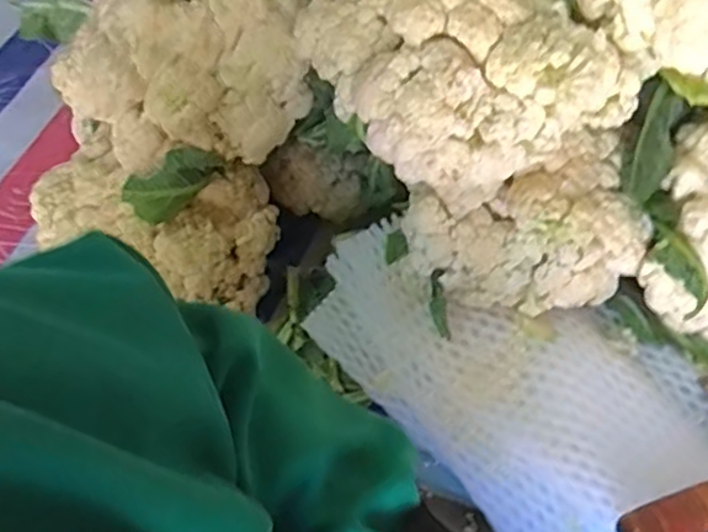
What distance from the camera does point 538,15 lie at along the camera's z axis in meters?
0.432

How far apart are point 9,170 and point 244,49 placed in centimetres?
34.3

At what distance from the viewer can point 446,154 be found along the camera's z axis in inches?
16.50

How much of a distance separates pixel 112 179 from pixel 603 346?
0.375 m

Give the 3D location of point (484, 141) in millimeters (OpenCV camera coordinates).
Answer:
(78, -76, 428)

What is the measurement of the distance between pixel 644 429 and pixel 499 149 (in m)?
0.217

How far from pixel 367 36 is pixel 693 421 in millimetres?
341

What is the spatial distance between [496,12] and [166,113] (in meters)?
0.222

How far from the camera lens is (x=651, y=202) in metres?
0.469

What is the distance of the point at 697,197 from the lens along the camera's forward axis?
0.470 metres

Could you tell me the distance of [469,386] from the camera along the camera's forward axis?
0.503 meters

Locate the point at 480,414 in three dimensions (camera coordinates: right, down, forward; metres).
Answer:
(0.087, 0.101, 0.495)

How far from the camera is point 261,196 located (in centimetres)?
54.6

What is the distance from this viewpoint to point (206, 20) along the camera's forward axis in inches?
18.34

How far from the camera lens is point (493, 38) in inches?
16.88

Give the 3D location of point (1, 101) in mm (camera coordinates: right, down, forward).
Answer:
(-355, -167, 727)

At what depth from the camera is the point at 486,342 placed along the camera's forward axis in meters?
0.510

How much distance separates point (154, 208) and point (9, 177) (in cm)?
27.3
